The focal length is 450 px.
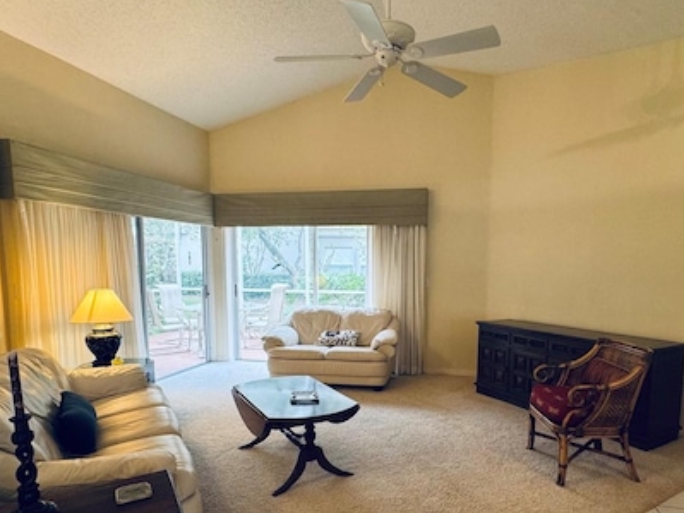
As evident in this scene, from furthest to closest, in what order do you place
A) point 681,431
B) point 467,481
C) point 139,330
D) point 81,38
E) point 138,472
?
point 139,330 > point 81,38 > point 681,431 > point 467,481 > point 138,472

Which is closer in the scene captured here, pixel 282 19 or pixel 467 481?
pixel 467 481

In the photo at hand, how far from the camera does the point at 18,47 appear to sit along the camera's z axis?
374cm

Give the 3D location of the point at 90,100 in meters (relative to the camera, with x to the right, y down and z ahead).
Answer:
(-2.14, -1.30, 4.34)

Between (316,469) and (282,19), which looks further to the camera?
(282,19)

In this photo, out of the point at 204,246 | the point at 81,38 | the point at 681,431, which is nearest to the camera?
the point at 681,431

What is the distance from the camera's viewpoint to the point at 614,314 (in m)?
3.78

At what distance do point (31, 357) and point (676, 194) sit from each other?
15.4 ft

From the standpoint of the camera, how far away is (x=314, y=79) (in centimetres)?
532

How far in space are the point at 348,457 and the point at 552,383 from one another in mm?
1829

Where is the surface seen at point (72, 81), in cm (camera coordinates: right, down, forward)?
(-218, -140, 418)

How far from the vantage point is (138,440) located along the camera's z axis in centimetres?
239

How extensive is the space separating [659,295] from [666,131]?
4.34ft

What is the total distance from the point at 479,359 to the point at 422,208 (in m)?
1.83

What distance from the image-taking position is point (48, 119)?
3.95 meters

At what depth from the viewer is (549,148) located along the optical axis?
14.8ft

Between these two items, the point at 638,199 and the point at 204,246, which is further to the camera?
the point at 204,246

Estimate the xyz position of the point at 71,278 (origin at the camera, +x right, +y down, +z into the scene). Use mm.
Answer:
(-2184, 216, 3929)

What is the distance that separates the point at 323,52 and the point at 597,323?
11.9 feet

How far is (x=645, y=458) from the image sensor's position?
2839mm

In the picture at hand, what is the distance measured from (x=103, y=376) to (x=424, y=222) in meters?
3.50

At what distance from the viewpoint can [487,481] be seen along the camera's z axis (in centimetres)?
262

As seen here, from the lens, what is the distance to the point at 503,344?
427 centimetres
